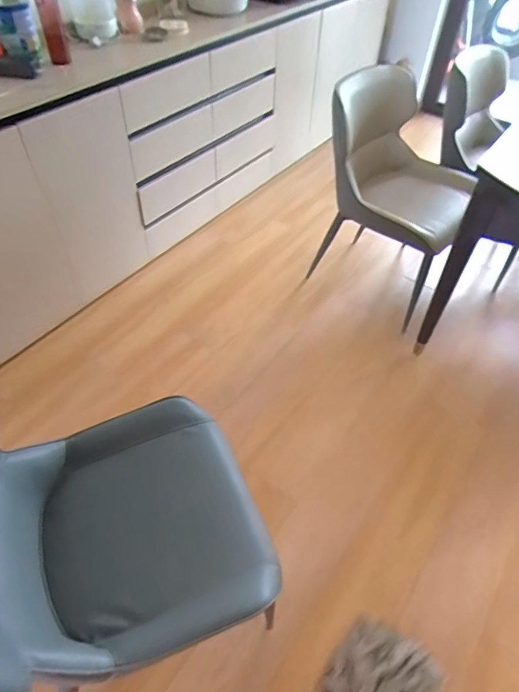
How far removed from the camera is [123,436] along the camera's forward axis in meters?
1.00

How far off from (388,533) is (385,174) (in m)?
1.25

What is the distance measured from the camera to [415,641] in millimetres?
1140

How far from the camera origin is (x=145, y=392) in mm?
1637

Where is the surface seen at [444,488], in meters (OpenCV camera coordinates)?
(0.573, 0.441, 1.451)

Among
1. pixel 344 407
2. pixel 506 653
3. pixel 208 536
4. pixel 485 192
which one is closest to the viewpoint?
pixel 208 536

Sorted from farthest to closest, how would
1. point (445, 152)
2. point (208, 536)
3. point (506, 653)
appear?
point (445, 152) > point (506, 653) > point (208, 536)

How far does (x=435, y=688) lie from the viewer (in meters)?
1.07

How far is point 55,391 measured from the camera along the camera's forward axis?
1.60 metres

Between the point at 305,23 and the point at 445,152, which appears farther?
the point at 305,23

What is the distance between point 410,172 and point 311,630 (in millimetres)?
1529

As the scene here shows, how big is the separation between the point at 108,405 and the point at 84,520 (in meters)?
0.73

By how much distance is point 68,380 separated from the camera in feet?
5.37

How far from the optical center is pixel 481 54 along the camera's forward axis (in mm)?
1786

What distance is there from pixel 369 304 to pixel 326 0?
1.50m

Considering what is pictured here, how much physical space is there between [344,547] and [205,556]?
560 millimetres

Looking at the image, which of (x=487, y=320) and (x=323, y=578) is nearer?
(x=323, y=578)

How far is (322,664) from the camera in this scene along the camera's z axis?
1120 millimetres

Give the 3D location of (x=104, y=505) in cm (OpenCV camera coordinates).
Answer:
(-30.4, 31.2, 91.7)

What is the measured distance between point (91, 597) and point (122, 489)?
20.0 centimetres

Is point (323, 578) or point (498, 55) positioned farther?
point (498, 55)

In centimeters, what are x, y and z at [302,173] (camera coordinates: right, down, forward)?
(24.3, -97.5, 264.1)

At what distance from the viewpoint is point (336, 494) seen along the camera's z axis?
1.41 metres
